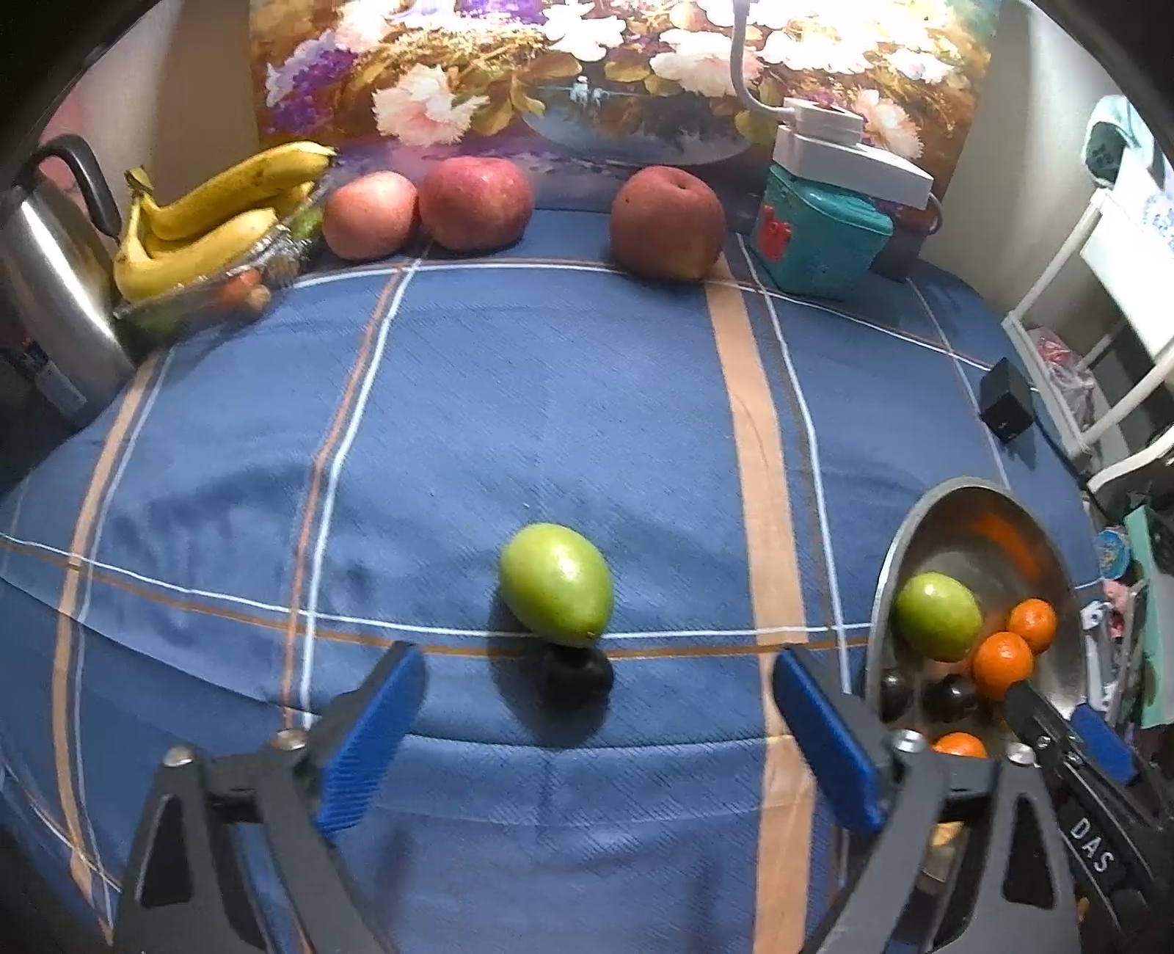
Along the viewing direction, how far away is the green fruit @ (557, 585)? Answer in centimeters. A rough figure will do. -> about 14 cm
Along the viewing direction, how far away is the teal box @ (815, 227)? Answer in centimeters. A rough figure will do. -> about 22 cm
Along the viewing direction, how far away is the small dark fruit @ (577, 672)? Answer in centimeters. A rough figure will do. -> about 15 cm
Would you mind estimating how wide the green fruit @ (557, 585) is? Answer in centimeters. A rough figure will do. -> about 5 cm
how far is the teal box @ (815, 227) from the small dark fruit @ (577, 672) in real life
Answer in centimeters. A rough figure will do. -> about 29 cm
